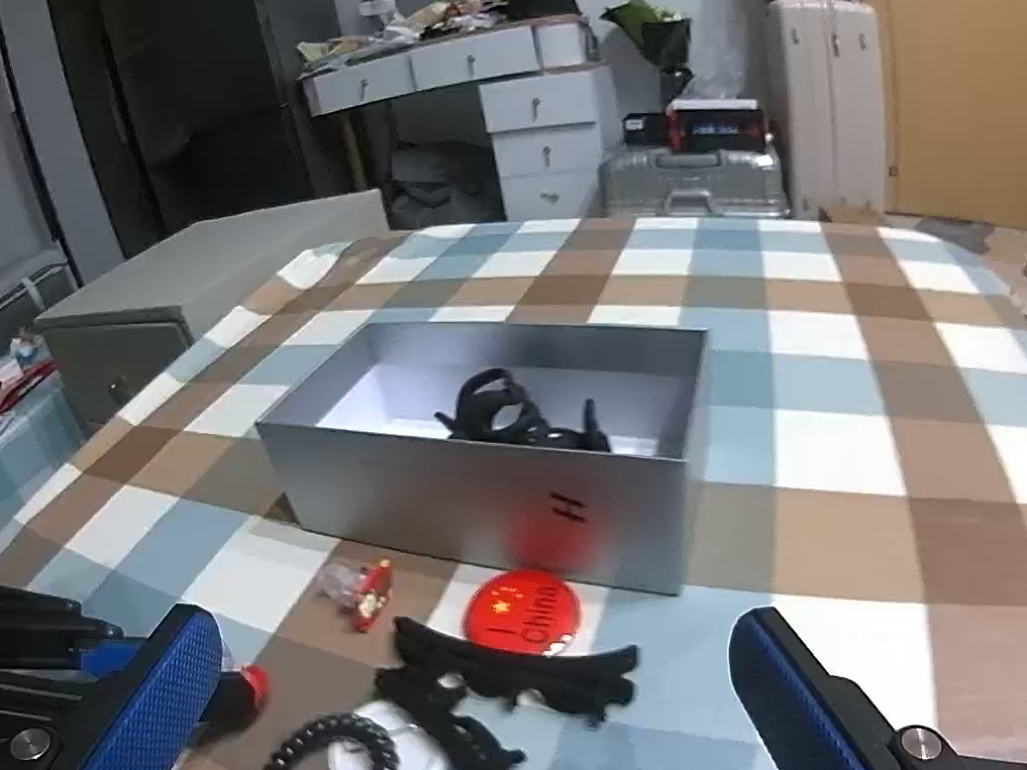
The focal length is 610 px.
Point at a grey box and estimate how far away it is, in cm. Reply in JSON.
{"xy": [364, 462], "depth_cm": 23.9}
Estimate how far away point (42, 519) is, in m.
0.34
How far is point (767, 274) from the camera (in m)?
0.44
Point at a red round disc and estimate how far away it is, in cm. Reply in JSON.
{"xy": [524, 609], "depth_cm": 21.8}
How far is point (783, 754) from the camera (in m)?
0.08
